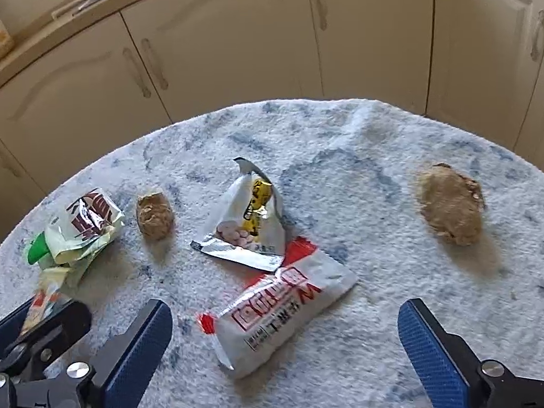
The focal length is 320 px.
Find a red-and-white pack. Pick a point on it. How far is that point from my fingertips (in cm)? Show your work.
Where the fingertips would meet: at (284, 303), depth ≈ 12.9 cm
Red-and-white pack: at (285, 310), depth ≈ 13.4 cm
Forward = object depth - fingertip depth = 13.4 - 12.9 = 0.5 cm
Right of the fingertips ≈ 0.0 cm
Down from the fingertips ≈ 0.4 cm
Total distance = √(forward² + right² + down²) = √(0.5² + 0.0² + 0.4²) = 0.6 cm
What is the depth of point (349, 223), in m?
0.160
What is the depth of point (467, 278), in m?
0.129
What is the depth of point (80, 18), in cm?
46.3
